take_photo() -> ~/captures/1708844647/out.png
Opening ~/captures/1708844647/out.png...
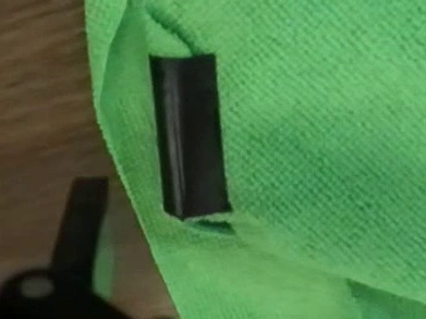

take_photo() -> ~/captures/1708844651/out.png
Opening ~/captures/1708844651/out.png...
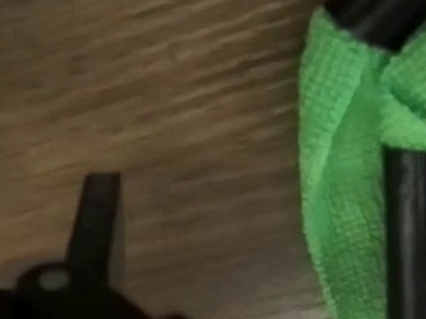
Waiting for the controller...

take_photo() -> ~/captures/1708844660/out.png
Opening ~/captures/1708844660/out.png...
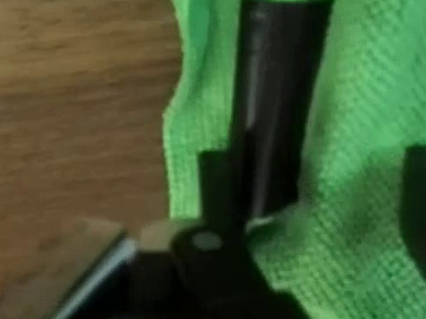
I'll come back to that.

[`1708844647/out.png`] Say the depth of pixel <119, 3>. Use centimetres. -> About 21.1 cm
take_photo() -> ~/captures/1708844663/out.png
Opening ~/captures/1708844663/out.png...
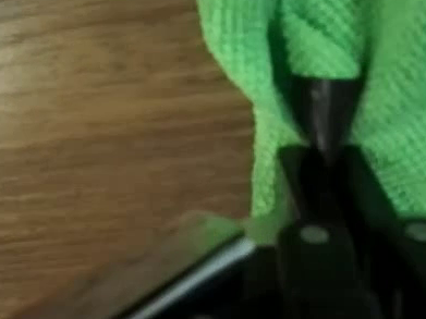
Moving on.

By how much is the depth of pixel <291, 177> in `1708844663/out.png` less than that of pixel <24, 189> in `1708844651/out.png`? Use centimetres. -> 4.4 cm
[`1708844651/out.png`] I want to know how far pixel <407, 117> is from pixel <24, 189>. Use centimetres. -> About 9.1 cm
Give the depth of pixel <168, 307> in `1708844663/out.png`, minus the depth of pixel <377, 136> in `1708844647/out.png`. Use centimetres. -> -11.9 cm
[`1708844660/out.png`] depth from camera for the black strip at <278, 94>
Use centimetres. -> About 15.6 cm
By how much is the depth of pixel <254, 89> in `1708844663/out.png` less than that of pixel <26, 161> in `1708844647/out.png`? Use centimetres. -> 9.0 cm
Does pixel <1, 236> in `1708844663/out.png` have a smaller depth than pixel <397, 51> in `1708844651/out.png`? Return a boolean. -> False
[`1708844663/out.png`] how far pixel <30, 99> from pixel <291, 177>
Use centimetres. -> About 7.2 cm
